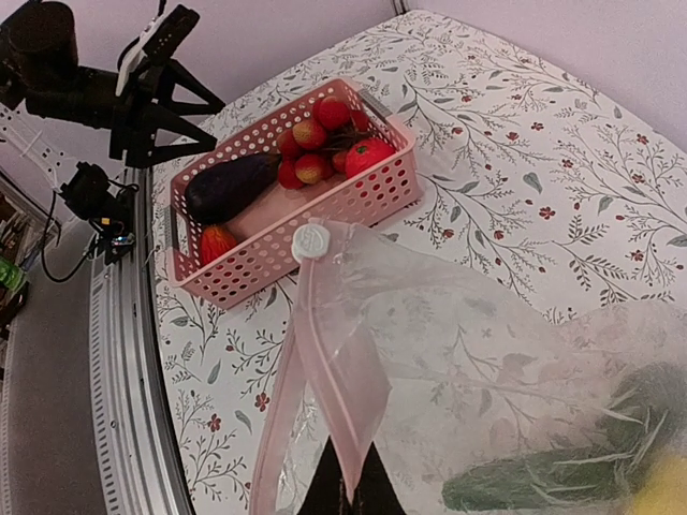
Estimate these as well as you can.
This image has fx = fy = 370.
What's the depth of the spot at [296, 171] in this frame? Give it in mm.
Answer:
424 millimetres or so.
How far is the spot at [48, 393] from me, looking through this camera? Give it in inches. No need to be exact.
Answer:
Its depth is about 18 inches.
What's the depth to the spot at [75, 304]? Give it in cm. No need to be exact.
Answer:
Approximately 55 centimetres.
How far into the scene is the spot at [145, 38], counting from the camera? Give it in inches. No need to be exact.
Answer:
It's about 9 inches away.
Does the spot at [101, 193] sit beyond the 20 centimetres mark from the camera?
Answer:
yes
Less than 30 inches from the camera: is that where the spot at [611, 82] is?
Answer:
yes
